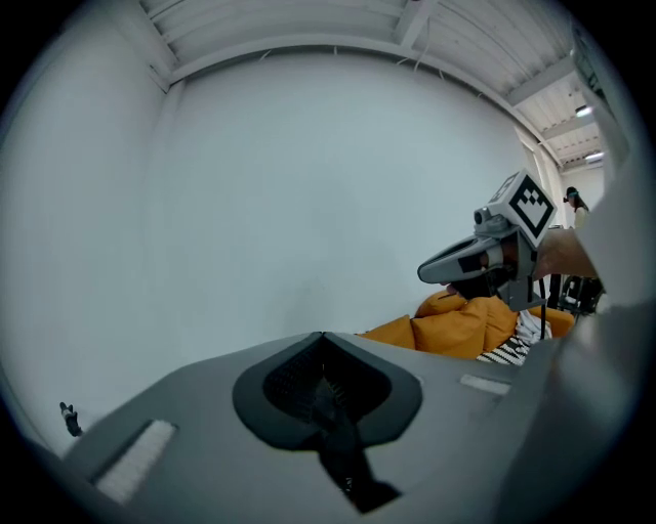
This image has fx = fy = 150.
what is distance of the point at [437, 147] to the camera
roughly 82.2 cm
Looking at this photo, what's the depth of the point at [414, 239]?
roughly 82.0 cm
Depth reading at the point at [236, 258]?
roughly 73.6 cm
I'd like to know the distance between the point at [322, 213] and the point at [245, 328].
roughly 75.2 cm
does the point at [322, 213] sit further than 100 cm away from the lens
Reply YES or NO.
NO
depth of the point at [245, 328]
roughly 75.9 cm
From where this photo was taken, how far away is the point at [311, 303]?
roughly 78.9 cm
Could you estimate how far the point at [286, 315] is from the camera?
roughly 78.0 cm
